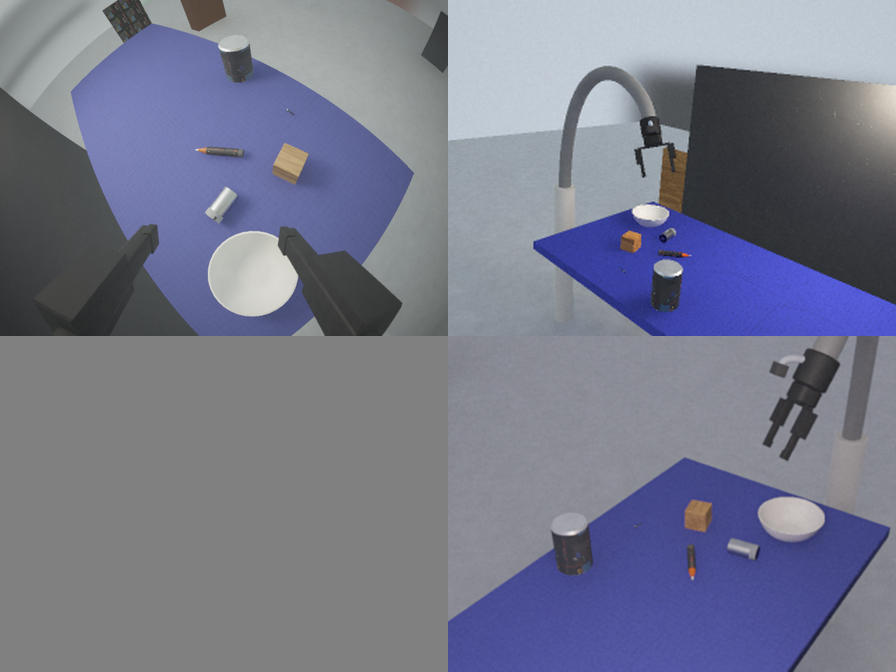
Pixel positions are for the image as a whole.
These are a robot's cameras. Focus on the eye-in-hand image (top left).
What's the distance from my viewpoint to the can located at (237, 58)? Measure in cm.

39.7 cm.

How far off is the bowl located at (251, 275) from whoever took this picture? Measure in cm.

30.4 cm.

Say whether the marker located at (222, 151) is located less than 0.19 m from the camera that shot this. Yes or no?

No.

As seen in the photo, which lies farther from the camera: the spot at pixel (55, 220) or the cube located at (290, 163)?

The spot at pixel (55, 220).

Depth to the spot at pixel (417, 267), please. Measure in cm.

63.6 cm.

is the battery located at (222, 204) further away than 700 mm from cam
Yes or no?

No.

